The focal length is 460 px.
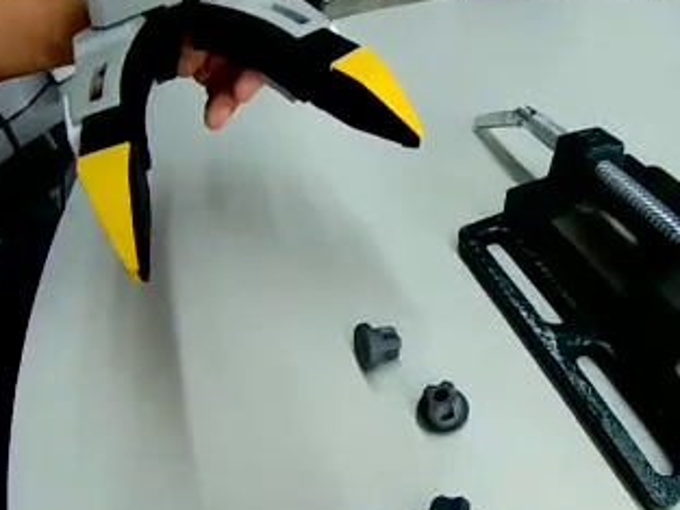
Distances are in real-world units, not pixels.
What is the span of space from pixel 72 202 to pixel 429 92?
0.324 metres

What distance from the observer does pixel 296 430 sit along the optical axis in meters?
0.164

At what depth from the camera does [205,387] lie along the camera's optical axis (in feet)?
0.620

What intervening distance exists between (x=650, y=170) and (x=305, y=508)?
0.247 m

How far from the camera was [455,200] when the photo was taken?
23.9cm

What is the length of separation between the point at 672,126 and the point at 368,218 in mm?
231

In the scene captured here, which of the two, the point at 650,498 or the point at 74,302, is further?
the point at 74,302

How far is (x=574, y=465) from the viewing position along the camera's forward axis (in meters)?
0.127

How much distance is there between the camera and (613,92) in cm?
30.7

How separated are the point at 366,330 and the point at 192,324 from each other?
9.6 cm

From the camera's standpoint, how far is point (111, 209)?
0.134 m

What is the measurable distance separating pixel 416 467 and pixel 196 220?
206 mm

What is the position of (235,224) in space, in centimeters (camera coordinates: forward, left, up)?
(26.9, 6.2, 1.9)

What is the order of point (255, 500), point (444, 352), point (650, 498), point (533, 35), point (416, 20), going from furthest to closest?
point (416, 20) > point (533, 35) > point (444, 352) > point (255, 500) > point (650, 498)

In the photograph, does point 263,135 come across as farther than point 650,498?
Yes

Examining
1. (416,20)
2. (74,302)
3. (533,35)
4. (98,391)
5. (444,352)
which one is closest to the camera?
(444,352)

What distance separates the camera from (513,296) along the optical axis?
17.9 centimetres

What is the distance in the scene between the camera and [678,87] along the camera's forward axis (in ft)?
0.995

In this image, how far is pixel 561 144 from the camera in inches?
7.43

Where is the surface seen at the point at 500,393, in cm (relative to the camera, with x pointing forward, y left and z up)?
(15.4, -5.8, -5.1)

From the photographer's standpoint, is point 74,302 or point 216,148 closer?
point 74,302

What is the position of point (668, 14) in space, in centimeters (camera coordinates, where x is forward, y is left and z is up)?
(48.8, -45.3, 38.7)

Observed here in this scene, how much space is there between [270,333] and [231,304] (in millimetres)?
31
